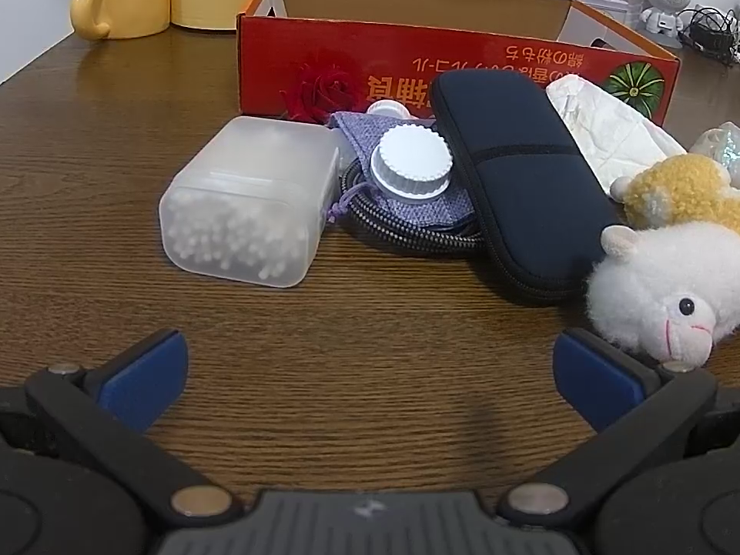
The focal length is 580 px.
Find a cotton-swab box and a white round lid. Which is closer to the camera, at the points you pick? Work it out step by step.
Cotton-swab box: at (252, 202), depth: about 22.6 cm
White round lid: at (412, 163), depth: about 27.8 cm
Comparison: 22.6 < 27.8
Closer to the camera: cotton-swab box
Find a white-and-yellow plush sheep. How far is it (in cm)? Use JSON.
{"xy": [691, 263], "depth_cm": 19.9}
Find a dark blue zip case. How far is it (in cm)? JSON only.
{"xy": [522, 186], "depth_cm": 25.8}
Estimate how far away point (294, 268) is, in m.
0.24
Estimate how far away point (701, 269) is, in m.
0.20
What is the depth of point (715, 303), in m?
0.19
